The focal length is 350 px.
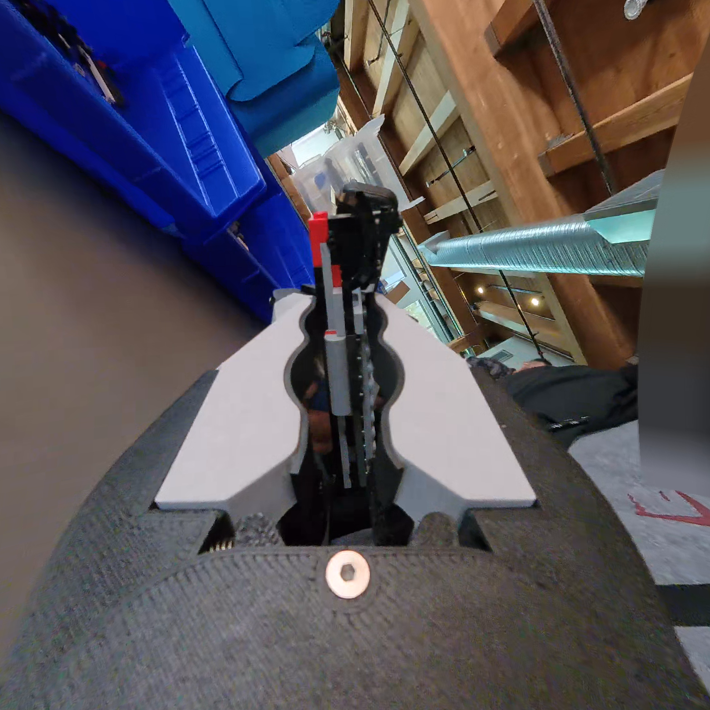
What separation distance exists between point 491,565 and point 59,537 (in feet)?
0.461

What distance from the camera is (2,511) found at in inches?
4.29

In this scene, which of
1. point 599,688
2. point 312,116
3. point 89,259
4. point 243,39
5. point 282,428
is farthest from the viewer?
point 312,116

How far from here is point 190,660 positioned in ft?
0.146

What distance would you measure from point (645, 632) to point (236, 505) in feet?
0.206

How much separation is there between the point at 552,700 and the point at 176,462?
6.7 centimetres

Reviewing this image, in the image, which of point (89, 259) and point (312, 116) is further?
point (312, 116)

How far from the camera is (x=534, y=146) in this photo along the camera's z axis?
345.5cm

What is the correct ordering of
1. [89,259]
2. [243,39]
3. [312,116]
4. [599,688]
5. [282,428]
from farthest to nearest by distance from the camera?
[312,116]
[243,39]
[89,259]
[282,428]
[599,688]

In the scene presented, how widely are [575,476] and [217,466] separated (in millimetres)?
69

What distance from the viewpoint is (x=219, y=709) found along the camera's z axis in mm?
41

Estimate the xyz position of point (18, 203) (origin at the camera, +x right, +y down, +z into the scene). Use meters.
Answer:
(-0.173, -0.078, 0.173)

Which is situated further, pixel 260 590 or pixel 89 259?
pixel 89 259

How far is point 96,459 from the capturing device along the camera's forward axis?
0.147m

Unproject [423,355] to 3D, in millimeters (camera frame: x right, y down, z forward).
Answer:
(19, 0, 100)

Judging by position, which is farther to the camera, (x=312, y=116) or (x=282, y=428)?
(x=312, y=116)

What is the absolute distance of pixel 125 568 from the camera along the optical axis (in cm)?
5.6

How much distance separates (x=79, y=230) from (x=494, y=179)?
4.288 m

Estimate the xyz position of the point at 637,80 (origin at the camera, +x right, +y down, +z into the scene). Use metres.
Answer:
(2.029, -1.979, 2.493)

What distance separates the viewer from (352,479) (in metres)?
0.158

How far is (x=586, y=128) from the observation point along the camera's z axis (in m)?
2.419

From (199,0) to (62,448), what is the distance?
59.5 centimetres

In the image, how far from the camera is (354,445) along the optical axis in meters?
0.153
